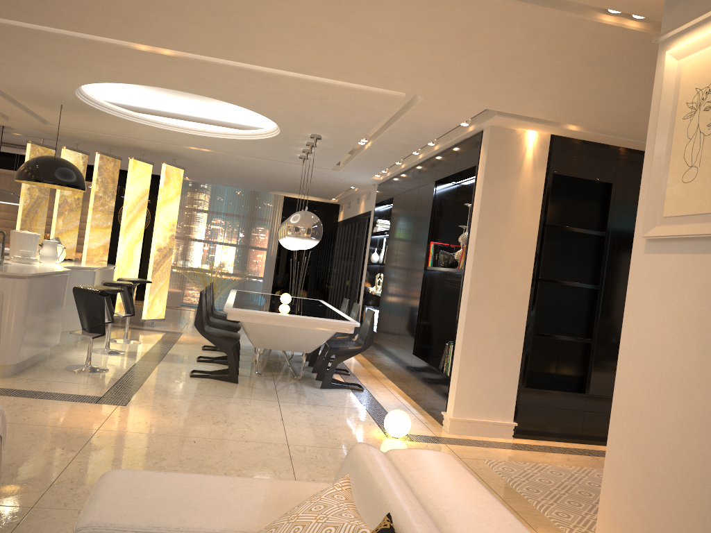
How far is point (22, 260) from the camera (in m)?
6.316
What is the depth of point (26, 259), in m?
6.316
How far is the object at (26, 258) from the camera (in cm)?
633.1
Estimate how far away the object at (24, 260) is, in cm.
633.2
